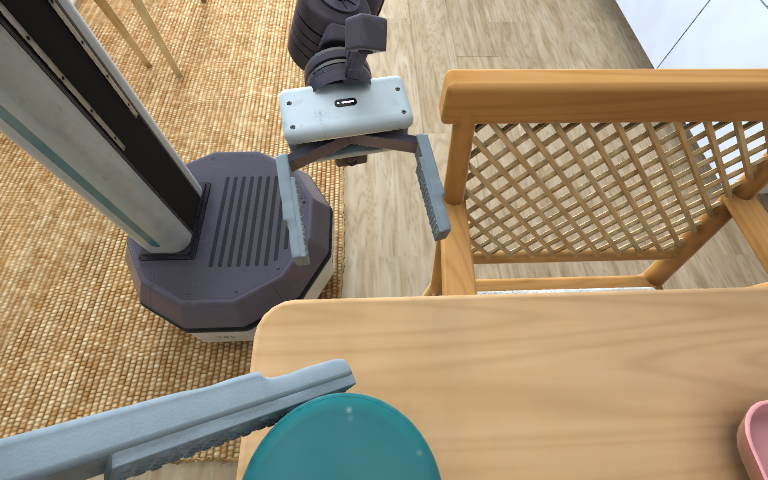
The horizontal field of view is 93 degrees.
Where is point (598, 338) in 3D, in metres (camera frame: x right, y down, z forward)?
(0.200, 0.092, 0.342)

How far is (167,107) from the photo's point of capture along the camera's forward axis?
58.02 inches

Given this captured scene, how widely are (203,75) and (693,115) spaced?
169.7cm

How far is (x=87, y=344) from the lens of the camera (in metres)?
1.037

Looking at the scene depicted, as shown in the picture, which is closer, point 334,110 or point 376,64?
point 334,110

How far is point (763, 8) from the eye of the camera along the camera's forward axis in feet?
3.507

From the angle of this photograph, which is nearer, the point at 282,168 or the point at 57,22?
the point at 282,168

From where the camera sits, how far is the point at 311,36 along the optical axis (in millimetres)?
346

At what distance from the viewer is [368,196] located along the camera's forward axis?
130.3 centimetres

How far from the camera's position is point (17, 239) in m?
1.184

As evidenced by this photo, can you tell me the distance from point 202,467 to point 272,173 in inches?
30.31

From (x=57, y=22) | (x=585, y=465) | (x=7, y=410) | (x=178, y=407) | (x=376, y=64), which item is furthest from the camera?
(x=376, y=64)

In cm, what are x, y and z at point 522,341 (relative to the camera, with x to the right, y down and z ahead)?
(12.8, 9.4, 33.9)

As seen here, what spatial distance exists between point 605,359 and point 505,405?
105 mm

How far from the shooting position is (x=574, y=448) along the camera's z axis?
300 mm

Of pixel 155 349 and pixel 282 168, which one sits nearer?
pixel 282 168

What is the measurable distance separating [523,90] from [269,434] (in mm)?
402

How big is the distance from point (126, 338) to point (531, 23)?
2126 mm

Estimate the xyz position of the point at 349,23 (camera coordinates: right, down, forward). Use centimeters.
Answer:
(-2.5, -15.6, 26.5)

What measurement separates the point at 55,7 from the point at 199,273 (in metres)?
0.545

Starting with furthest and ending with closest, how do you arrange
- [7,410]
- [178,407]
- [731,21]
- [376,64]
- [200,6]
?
[200,6], [376,64], [731,21], [7,410], [178,407]

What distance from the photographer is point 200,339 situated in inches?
41.39

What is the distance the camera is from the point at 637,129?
148.9 cm
